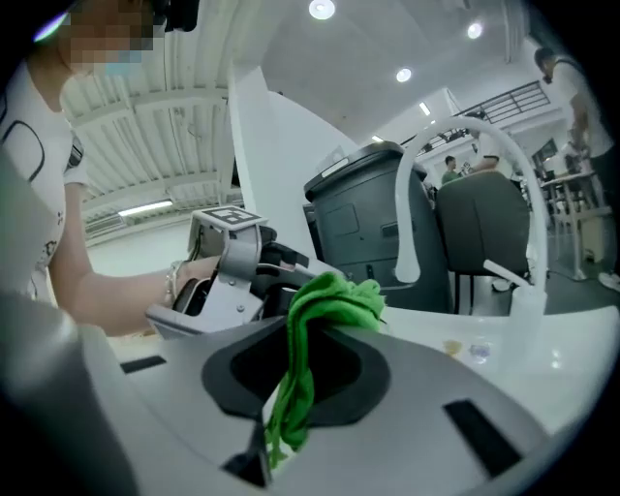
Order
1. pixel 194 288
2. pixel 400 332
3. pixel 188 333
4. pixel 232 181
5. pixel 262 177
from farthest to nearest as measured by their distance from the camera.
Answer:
pixel 232 181 > pixel 262 177 > pixel 400 332 > pixel 194 288 > pixel 188 333

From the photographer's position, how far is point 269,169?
66.2 cm

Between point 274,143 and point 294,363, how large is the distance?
2.956 feet

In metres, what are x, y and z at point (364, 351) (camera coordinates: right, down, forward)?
(0.028, 0.048, 0.056)

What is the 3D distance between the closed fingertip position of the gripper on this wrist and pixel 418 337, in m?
0.310

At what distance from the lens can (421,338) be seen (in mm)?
224

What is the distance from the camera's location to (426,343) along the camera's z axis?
20.8cm

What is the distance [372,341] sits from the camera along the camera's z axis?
62 mm

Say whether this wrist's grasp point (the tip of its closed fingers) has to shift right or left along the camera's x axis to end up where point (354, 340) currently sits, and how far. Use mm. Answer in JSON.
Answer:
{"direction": "right", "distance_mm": 33}

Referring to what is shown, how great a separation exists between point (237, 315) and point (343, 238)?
60.0 centimetres

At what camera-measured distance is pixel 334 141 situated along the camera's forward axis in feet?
7.537

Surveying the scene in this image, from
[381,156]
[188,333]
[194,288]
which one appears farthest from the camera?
[381,156]

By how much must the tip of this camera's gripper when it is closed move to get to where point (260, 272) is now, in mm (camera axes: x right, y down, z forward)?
(-32, -30, 22)

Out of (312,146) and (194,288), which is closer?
(194,288)

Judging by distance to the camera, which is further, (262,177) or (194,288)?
(262,177)

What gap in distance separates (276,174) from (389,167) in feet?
1.663

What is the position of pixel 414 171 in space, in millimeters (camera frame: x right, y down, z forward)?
(417, -282, 438)

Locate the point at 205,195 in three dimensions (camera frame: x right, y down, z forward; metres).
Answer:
(-2.339, -1.246, 3.046)

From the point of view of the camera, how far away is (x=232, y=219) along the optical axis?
13.9 centimetres

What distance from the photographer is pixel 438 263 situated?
41.7cm

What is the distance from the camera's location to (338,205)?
2.050 ft

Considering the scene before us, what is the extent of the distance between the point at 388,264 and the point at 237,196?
365.8 centimetres

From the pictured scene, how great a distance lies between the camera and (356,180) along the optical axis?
1.785 ft

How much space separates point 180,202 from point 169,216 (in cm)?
48.8

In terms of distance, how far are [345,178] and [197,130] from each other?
221.1cm

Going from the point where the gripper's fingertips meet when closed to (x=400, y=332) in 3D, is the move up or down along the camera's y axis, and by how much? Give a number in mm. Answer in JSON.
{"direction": "down", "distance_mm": 143}

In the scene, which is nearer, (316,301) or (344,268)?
(316,301)
